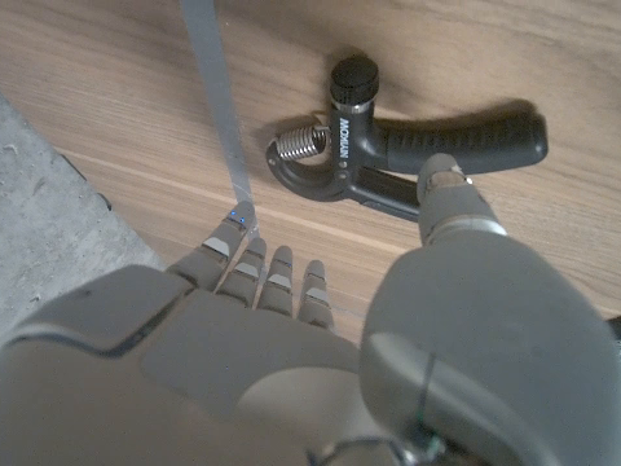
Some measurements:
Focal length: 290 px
Estimate the camera's range to the spot at pixel (391, 29). -> Around 13.2 cm.
So how far away from us is the spot at pixel (30, 272) in this picture? -> Around 31.1 cm.
Find the real distance, not the image one, between the spot at pixel (30, 272) and the spot at pixel (348, 312). -> Around 45.6 cm.
What's the camera depth reading for the spot at pixel (348, 312)? -> Around 52.8 cm.
Which object lies further away from the lens, the spot at pixel (162, 60) or the spot at pixel (285, 209)? -> The spot at pixel (285, 209).
